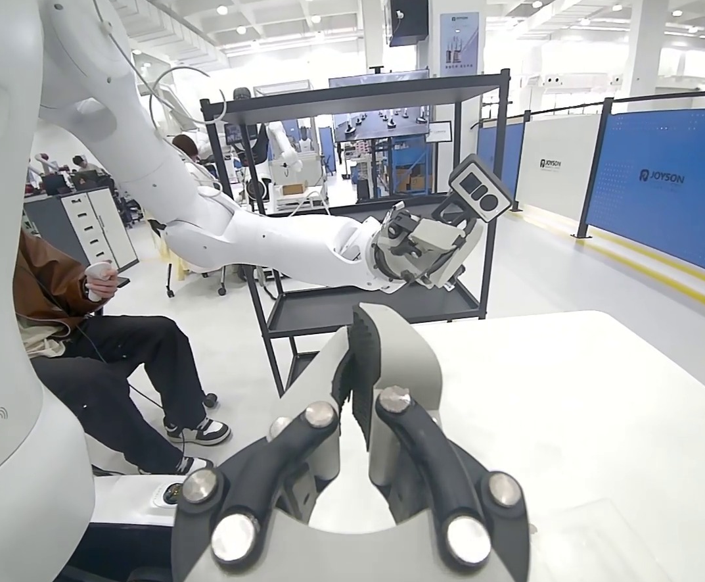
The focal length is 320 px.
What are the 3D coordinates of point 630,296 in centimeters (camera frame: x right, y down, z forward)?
(118.0, 2.2, 126.7)

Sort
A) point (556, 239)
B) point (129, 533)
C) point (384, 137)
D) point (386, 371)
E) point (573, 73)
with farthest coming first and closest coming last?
point (573, 73) > point (384, 137) > point (556, 239) > point (129, 533) > point (386, 371)

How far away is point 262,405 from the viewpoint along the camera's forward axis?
1.123m

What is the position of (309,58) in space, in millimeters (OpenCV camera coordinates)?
(-485, -2641, 3617)

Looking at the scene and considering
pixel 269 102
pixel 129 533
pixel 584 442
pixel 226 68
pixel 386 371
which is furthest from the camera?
pixel 226 68

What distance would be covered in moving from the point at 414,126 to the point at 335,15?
2266 millimetres

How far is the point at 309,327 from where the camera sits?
0.952 m

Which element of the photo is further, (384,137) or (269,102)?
(384,137)

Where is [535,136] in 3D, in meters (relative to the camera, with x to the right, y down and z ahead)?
(1.135, -0.963, 1.903)

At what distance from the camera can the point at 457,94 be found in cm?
79.2

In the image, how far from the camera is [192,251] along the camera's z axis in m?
0.484

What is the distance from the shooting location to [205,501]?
0.064 m

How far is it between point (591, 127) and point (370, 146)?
4.329 ft

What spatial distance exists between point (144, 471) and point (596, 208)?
218.7 cm

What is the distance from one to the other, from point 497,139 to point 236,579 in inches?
35.38

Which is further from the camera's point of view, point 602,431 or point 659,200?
point 659,200

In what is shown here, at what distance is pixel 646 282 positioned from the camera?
1.347 metres

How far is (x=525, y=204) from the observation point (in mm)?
2135

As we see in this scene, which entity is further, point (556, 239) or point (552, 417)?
point (556, 239)

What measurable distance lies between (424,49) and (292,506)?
9.219ft

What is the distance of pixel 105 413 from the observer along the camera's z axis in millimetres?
669

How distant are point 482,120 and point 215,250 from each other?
2.283 m

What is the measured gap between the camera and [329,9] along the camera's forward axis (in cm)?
317.3
